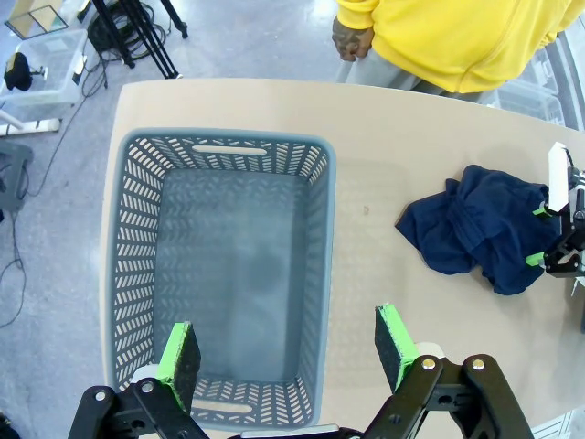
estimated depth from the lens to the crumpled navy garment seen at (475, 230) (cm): 36.9
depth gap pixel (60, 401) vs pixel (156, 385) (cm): 110.2
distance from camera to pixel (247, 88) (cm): 45.0
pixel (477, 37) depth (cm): 42.7
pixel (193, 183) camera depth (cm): 42.9
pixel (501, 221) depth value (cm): 35.2
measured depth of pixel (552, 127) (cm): 47.6
